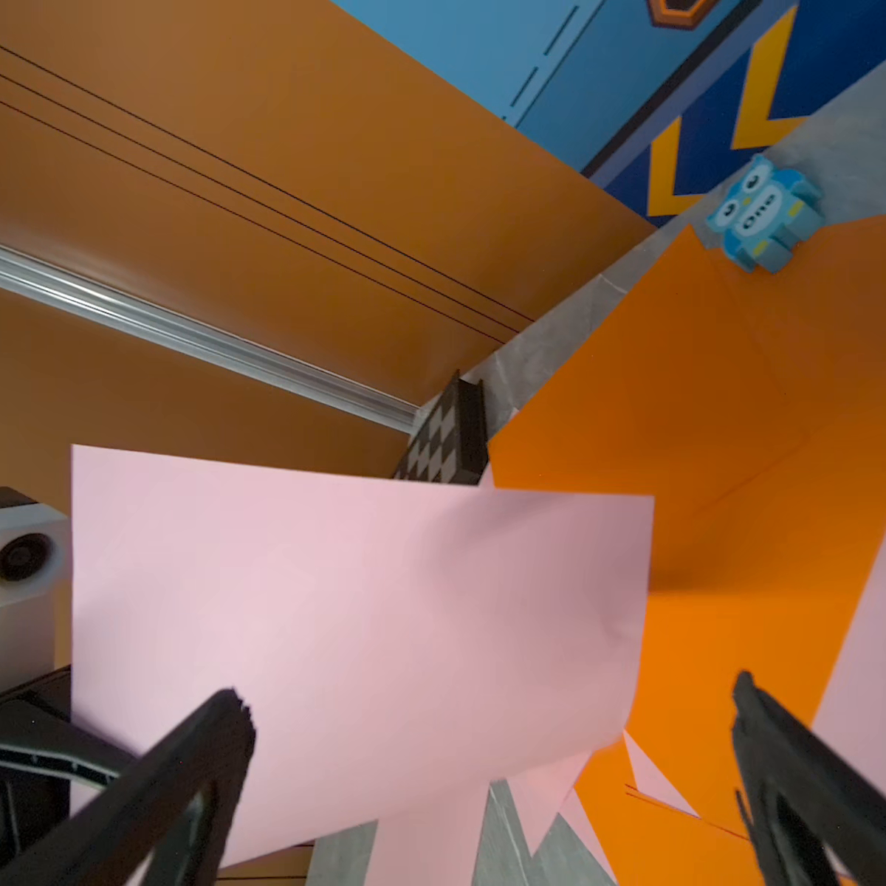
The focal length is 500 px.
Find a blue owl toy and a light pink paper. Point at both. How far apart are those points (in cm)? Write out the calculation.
Blue owl toy: at (766, 216), depth ≈ 30.3 cm
Light pink paper: at (417, 622), depth ≈ 19.6 cm
Difference across the image ≈ 27.7 cm
Depth difference = 30.3 - 19.6 = 10.7 cm
Distance = √(difference across the image² + depth difference²) = √(27.7² + 10.7²) = 29.7 cm
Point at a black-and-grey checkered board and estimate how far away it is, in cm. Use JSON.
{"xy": [447, 456], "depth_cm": 60.7}
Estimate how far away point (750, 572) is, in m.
0.263
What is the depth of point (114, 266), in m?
0.697
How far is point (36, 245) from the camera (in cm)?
68.8
